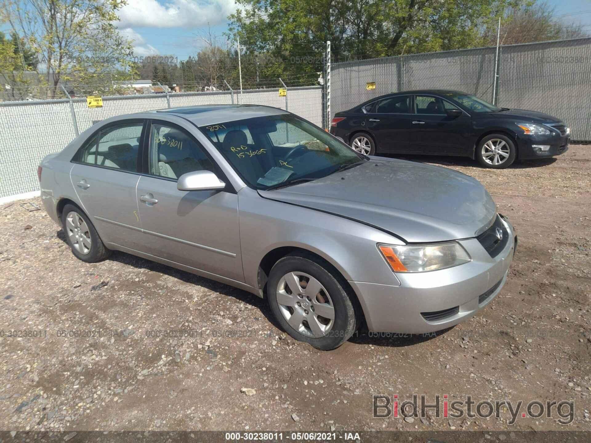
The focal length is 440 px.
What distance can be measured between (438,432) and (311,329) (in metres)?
1.06

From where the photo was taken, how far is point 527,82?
38.2 ft

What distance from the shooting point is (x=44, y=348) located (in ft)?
11.3

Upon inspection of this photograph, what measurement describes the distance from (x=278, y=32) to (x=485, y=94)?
40.2 feet

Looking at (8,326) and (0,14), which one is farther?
(0,14)

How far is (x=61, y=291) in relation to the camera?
14.5 feet

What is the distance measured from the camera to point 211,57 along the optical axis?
19.6m

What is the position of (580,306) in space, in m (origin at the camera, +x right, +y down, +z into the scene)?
(2.27, 0.68, 3.48)

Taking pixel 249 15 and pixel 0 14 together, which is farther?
pixel 249 15

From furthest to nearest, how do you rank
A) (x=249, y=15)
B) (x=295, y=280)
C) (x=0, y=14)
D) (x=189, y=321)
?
(x=249, y=15) > (x=0, y=14) > (x=189, y=321) > (x=295, y=280)

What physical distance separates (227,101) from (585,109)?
30.7 feet

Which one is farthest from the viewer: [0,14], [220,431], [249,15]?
[249,15]

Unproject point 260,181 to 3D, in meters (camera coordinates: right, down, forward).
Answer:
(-0.27, -0.31, 3.43)

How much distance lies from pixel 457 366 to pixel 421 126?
7.11 m

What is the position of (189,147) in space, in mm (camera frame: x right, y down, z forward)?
(-897, -628, 3713)

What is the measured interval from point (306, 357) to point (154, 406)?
1034mm

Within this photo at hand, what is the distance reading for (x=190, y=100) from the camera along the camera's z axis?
37.0 feet

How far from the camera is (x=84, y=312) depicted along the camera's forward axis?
3947 mm

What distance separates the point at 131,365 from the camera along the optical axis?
124 inches

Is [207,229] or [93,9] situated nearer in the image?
[207,229]

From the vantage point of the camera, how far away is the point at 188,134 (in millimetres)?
3711

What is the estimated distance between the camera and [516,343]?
3.10 meters

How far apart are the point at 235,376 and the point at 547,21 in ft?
111
